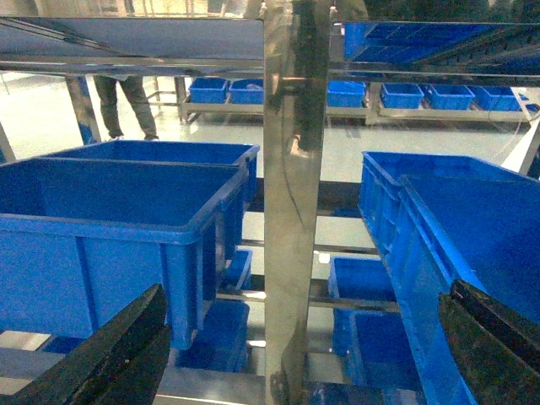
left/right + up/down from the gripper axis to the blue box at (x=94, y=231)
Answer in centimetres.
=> left 20.5 cm and down 13.7 cm
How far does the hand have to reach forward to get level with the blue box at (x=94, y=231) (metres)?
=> 0.232 m
